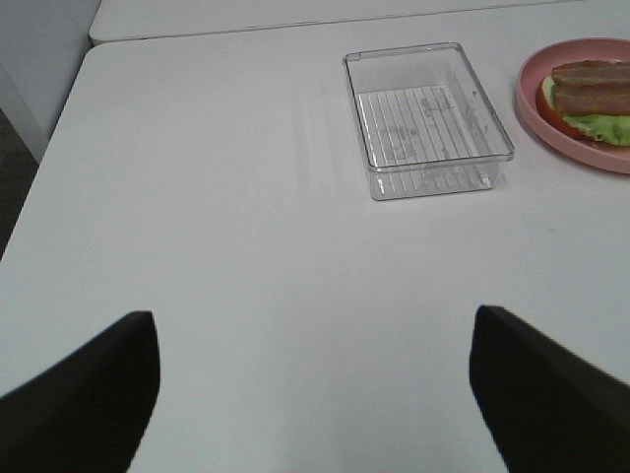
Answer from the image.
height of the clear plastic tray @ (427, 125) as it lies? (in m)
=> Its top is 0.044 m up.
